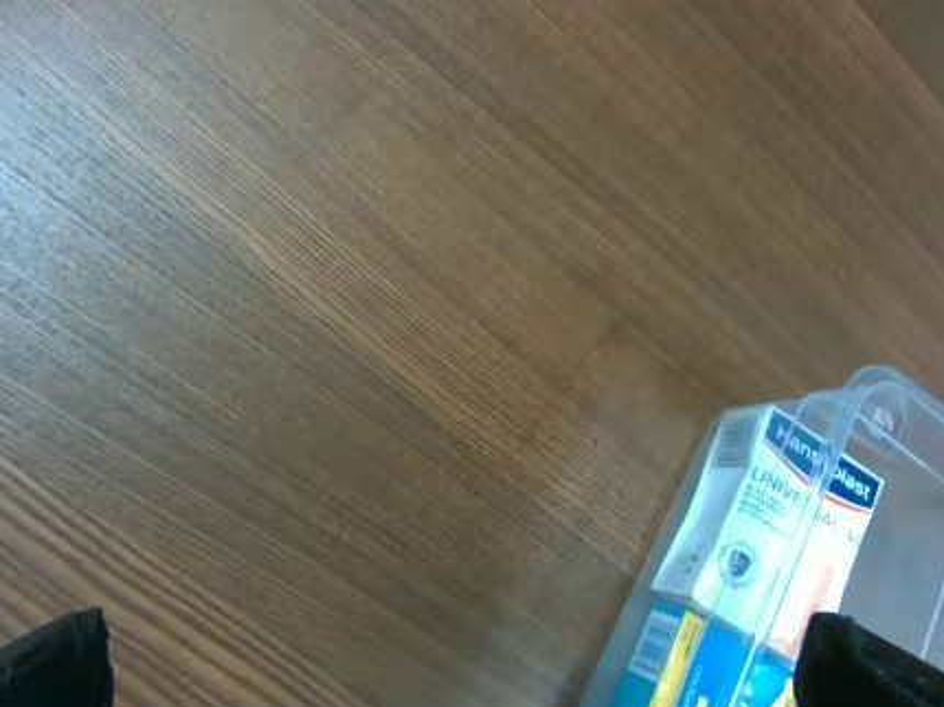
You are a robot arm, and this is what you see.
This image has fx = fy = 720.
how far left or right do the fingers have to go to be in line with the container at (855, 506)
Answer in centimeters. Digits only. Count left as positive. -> -19.8
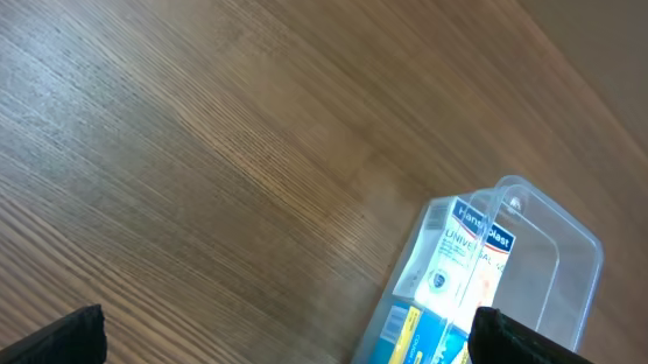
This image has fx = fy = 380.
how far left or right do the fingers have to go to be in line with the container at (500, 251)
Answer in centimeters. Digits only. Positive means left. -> -19.8
